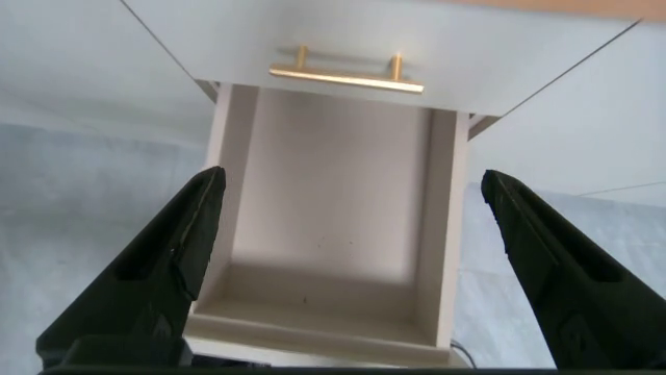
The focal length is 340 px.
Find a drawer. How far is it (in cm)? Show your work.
Pixel: (484, 53)
Edges: (146, 24), (566, 68)
Apparent size = sqrt((566 - 146)^2 + (68 - 24)^2) = 422 px
Physical size ≈ 37.5 cm
Depth = focal length * physical size / apparent size = 340 * 37.5 / 422 = 30.2 cm
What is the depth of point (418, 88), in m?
0.321
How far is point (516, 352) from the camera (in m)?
0.931
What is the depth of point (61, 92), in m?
0.514
